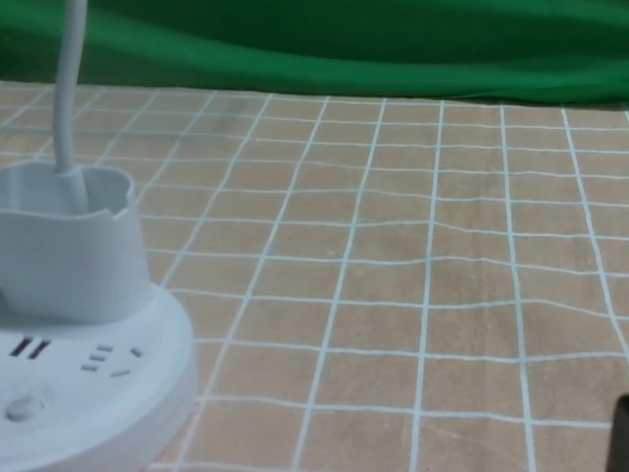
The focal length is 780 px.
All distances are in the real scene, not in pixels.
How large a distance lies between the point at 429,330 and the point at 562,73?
28.2 centimetres

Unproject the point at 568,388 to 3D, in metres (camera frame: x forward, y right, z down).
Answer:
(0.329, 0.109, 0.066)

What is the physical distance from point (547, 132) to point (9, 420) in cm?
38.0

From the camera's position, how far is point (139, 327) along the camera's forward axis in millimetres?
352

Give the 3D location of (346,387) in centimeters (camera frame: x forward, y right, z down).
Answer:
(34.1, 1.4, 6.6)

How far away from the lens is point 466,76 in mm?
573

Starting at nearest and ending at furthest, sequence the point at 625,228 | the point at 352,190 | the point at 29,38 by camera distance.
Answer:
1. the point at 625,228
2. the point at 352,190
3. the point at 29,38

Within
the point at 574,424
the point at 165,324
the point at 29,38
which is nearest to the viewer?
the point at 574,424

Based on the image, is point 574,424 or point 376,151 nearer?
point 574,424

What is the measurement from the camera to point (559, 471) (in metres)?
0.293

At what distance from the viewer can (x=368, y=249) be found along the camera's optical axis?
1.401 feet

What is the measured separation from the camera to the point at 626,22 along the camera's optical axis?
53.5cm

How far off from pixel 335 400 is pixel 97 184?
0.451 feet

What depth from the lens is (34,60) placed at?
646 millimetres

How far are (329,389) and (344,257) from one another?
0.099 meters

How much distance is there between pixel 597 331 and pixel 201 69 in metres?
0.372

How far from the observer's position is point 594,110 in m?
0.554

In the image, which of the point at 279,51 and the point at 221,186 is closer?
the point at 221,186

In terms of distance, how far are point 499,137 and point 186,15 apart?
0.821 ft

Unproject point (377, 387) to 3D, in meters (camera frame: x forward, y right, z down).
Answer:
(0.339, 0.027, 0.066)

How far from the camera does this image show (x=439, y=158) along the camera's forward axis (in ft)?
1.667

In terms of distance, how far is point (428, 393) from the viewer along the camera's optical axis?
334 mm

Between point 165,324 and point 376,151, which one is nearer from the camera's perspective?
point 165,324
